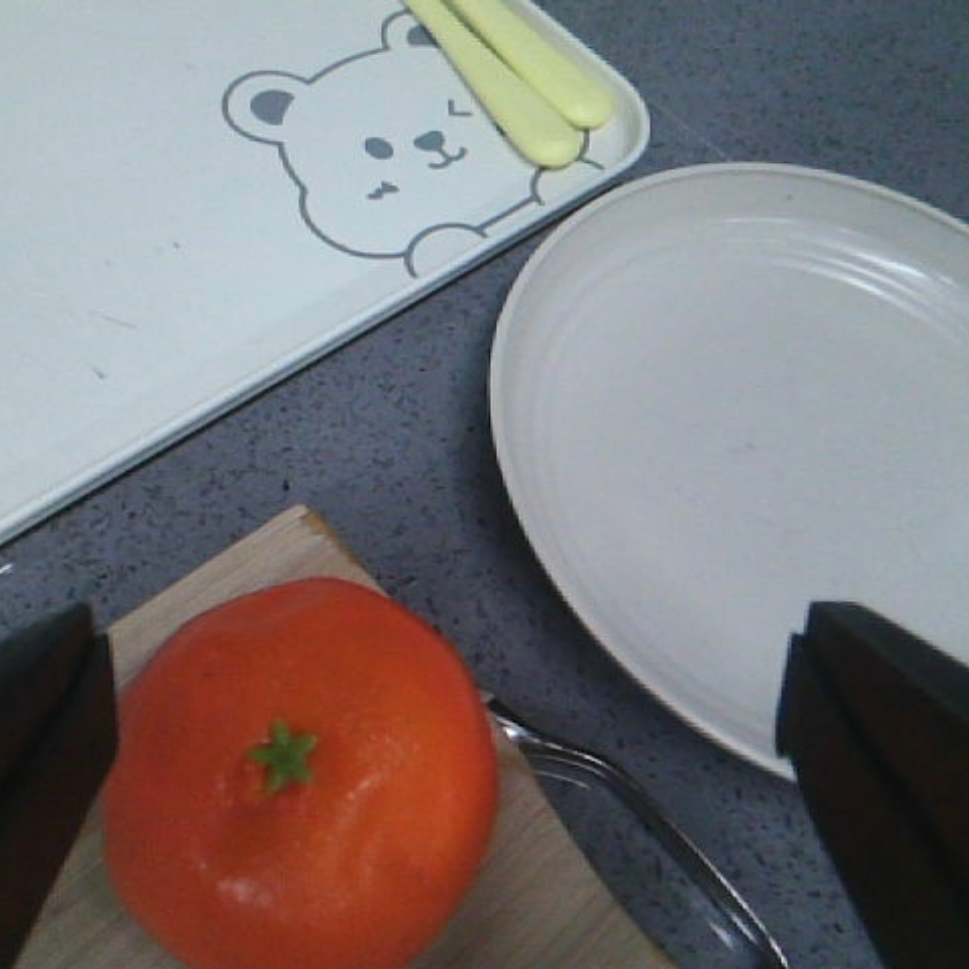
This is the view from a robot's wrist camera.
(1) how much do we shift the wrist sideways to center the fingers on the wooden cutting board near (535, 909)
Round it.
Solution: Right by 2 centimetres
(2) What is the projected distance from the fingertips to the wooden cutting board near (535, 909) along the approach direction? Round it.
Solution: Approximately 6 centimetres
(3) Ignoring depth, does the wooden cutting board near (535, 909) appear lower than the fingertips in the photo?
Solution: Yes
